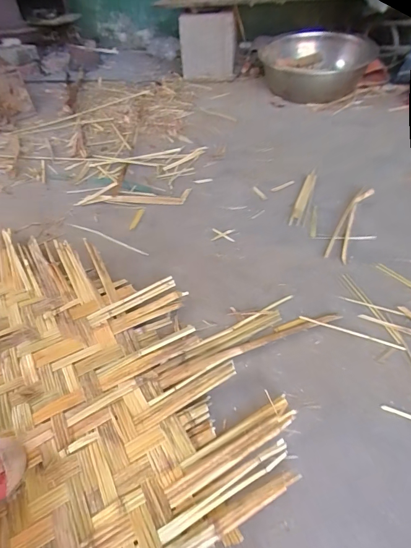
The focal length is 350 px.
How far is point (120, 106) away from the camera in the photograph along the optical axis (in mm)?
1164

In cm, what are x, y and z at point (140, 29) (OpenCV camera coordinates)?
(-30.1, -112.5, 162.8)

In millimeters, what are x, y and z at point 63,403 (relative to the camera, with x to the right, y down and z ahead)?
(-201, 184, 501)

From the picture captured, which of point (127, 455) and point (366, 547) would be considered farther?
point (127, 455)

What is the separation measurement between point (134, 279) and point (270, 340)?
0.947ft

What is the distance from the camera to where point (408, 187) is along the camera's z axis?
0.820 metres

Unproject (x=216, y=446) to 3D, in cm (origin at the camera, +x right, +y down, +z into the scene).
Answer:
(1.4, 21.7, 44.4)

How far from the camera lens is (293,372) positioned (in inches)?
20.39

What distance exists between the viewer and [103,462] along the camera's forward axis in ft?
1.458

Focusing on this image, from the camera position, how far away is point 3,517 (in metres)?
0.412

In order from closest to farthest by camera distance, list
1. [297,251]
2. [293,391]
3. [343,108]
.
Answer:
1. [293,391]
2. [297,251]
3. [343,108]

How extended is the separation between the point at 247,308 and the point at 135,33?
1562mm

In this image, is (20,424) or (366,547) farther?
(20,424)

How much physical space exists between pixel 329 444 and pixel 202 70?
4.141 feet

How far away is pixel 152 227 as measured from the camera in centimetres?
76.4

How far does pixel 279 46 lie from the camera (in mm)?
1131

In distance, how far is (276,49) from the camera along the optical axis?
1.130 m

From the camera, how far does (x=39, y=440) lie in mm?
468

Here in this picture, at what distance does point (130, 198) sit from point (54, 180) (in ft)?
0.831

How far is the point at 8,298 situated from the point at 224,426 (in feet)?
1.468

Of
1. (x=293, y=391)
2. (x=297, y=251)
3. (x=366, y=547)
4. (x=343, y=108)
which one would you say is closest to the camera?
(x=366, y=547)

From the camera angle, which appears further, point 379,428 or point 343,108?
point 343,108

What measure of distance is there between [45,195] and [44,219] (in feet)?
0.357
